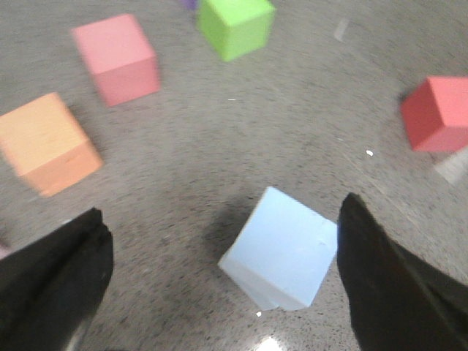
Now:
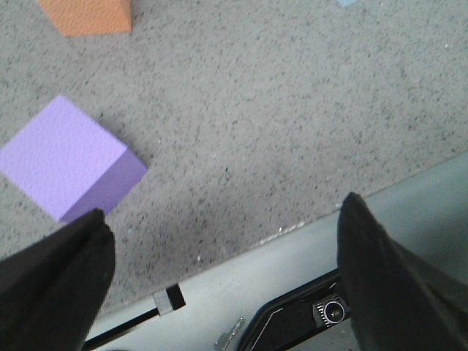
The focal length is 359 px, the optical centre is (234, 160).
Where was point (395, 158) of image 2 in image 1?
out of view
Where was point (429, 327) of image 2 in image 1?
on the gripper
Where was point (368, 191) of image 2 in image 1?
out of view
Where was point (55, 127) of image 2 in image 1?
out of view
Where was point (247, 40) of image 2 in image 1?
out of view
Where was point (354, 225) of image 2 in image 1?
on the gripper
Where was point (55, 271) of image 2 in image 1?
on the gripper
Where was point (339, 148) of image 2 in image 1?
out of view
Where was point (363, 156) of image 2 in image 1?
out of view
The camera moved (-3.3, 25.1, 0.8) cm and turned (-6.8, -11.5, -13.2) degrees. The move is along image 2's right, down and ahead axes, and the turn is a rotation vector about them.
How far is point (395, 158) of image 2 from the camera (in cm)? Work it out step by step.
In image 1: out of view, so can't triangulate
Estimated depth ≈ 28.9 cm
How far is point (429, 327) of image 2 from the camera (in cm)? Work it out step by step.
In image 1: it moves with the camera, so can't triangulate
Estimated depth ≈ 6.8 cm
